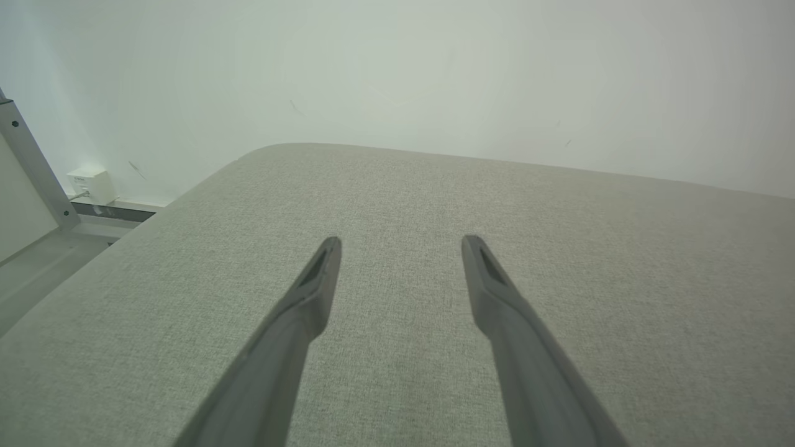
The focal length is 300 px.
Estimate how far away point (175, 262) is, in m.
0.256
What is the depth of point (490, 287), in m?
0.083
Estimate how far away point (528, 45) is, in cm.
53.4
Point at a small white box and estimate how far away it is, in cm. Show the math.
Pixel: (89, 184)
Edge pixels: (84, 168), (102, 205)
Size in pixels = √((102 - 84)² + (205 - 168)²) = 41 px
Real size ≈ 10.7 cm
Distance from the camera = focal length · real size / size in pixels = 300 · 10.7 / 41 = 78.3 cm
